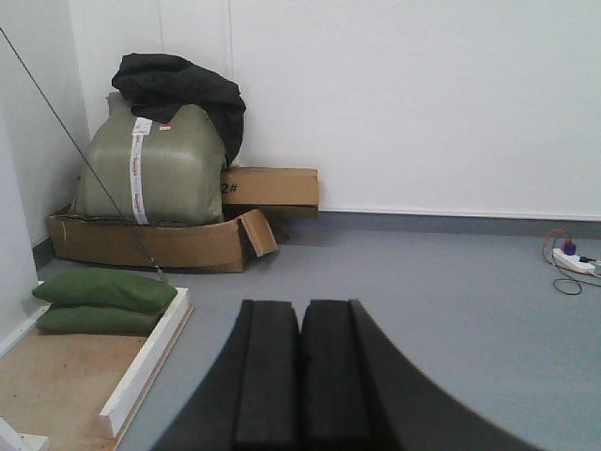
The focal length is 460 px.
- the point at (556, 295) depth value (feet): 6
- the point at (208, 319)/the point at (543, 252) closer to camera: point at (208, 319)
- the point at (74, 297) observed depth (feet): 5
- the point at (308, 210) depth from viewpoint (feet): 7
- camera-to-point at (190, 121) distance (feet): 7
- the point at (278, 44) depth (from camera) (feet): 7
